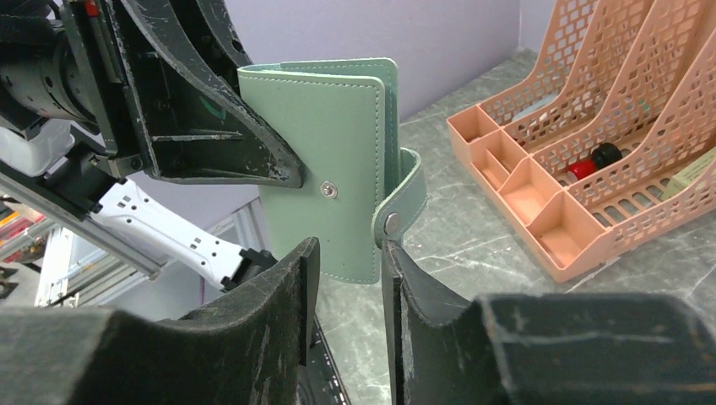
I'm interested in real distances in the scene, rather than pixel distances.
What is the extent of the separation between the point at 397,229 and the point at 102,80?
15.5cm

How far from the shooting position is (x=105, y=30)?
0.159 metres

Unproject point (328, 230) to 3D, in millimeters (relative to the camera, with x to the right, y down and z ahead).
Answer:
(-19, 15, 187)

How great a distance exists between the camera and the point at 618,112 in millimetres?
562

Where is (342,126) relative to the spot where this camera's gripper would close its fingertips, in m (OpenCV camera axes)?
(-0.004, -0.051, 0.012)

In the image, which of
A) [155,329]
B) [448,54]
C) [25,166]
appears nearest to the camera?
[155,329]

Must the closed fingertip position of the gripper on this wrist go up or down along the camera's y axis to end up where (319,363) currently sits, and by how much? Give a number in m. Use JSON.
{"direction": "down", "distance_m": 0.231}

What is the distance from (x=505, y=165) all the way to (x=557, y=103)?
0.135 m

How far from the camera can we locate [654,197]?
546mm

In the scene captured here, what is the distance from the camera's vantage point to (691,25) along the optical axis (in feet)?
1.593

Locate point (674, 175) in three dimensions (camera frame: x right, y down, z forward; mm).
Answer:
(429, -36, 502)

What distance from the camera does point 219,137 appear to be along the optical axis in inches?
7.13

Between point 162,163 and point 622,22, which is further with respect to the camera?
point 622,22

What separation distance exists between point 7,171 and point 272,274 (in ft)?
1.594

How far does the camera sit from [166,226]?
0.499m

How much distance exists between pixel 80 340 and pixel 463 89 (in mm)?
906

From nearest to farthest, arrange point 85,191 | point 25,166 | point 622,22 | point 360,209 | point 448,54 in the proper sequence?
point 360,209
point 25,166
point 85,191
point 622,22
point 448,54

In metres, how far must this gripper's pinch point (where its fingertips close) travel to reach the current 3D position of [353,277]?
0.048

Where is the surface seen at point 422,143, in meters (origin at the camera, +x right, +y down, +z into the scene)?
(0.124, -0.122, 0.786)

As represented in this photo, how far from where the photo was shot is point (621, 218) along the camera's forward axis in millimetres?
546

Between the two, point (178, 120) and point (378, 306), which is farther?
point (378, 306)

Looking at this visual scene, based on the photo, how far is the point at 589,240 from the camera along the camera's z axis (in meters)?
0.502

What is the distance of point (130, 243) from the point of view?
2.482 feet

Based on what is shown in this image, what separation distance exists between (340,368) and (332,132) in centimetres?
47.9

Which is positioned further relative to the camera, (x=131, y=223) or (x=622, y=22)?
(x=622, y=22)

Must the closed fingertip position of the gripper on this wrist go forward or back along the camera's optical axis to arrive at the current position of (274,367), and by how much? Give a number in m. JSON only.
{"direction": "back", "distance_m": 0.075}

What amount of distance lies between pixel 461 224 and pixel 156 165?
52.8 cm
